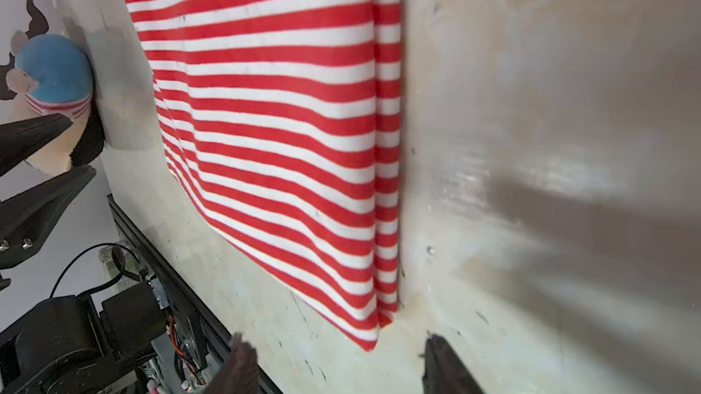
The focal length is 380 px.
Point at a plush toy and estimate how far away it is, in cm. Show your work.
Position in the image: (48, 78)
Edge pixels: (11, 110), (92, 96)
Size in pixels = √((92 - 11)² + (110 - 96)²) = 82 px
Actual size ≈ 9.5 cm
Distance from the camera = focal length · actual size / size in pixels = 380 · 9.5 / 82 = 44.0 cm
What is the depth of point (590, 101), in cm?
7.6
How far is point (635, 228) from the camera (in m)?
0.077
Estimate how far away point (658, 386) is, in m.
0.082
